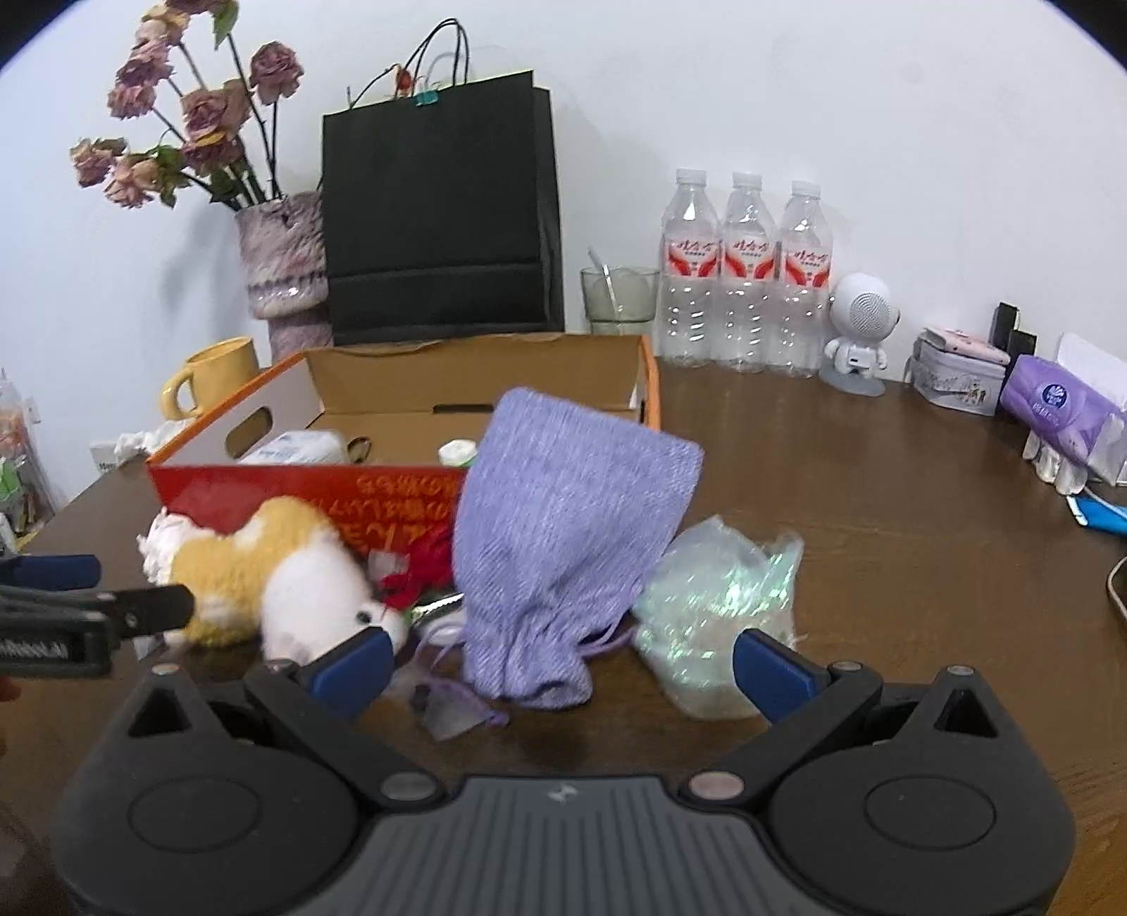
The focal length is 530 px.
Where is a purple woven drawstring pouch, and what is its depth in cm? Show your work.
Pixel: (573, 504)
Endpoints: (505, 697), (605, 413)
Apparent size = √((605 − 505)² + (697 − 413)²) = 301 px
Real size ≈ 12.9 cm
Distance = focal length × real size / apparent size = 530 × 12.9 / 301 = 22.7 cm
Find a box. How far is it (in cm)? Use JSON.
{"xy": [408, 399], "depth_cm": 46.9}
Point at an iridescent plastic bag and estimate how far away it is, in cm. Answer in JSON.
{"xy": [713, 586], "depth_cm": 19.1}
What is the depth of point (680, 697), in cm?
19.5
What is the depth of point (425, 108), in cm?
40.3
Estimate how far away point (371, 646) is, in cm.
11.4
